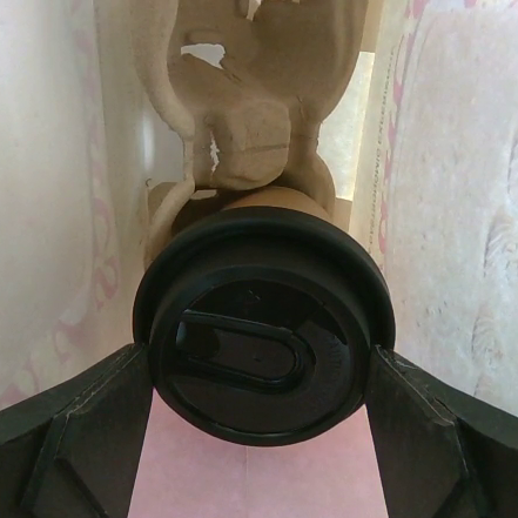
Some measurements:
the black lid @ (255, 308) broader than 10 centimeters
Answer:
Nope
